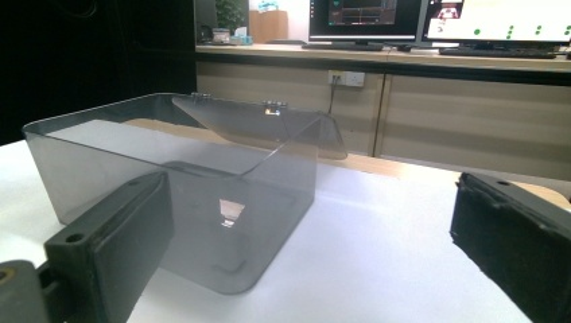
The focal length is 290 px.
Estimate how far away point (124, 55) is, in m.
1.375
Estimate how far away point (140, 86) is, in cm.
146.3
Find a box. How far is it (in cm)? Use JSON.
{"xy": [236, 151], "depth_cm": 37.5}
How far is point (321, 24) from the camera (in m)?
1.699
